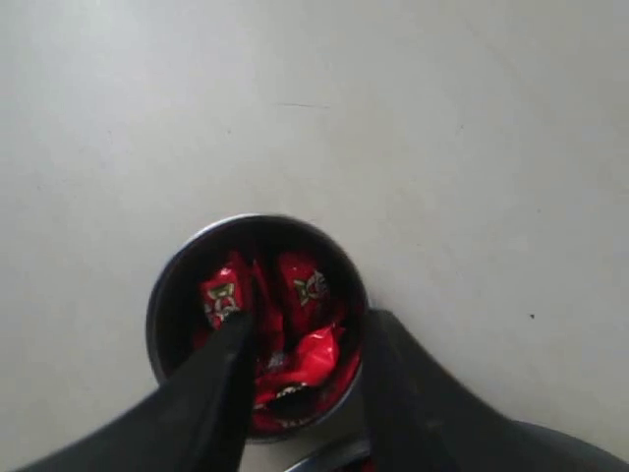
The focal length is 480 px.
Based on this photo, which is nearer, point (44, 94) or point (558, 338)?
point (558, 338)

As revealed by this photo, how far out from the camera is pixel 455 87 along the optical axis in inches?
9.31

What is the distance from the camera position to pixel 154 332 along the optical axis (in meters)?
0.14

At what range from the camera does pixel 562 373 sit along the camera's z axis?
0.21 metres

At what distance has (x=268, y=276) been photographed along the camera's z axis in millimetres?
168

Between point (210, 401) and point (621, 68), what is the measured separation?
0.25 metres

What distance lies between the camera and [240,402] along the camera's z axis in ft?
0.32

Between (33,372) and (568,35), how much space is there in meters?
0.30

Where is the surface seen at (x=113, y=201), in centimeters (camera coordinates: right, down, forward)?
(-9.5, -0.7, 23.1)

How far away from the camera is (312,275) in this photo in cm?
16.8

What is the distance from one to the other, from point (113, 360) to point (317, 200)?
0.12 m

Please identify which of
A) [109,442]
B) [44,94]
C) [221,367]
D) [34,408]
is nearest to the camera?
[109,442]

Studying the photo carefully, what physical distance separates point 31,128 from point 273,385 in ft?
0.58

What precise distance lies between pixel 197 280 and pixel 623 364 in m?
0.19

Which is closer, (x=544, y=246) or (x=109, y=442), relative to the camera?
(x=109, y=442)

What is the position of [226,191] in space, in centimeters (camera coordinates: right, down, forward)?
(-4.1, -1.2, 23.1)

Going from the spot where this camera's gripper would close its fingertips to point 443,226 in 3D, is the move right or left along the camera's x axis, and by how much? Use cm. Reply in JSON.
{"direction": "right", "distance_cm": 6.1}

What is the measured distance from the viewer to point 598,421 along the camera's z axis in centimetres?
21.2

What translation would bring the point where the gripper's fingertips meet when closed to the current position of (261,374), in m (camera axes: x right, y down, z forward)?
(-0.016, 0.021, 0.041)

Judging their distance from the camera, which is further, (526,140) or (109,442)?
(526,140)

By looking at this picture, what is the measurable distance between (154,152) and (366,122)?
4.06 inches

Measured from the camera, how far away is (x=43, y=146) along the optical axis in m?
0.24

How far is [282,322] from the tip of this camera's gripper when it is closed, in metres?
0.05

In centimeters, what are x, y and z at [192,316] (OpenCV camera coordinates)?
(-4.0, 3.3, 15.9)

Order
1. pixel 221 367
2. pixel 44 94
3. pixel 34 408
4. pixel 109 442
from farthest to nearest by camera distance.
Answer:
pixel 44 94 > pixel 34 408 > pixel 221 367 > pixel 109 442

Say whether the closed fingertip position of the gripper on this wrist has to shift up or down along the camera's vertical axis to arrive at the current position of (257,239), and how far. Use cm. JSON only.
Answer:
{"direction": "up", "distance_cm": 2.4}

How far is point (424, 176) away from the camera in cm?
23.0
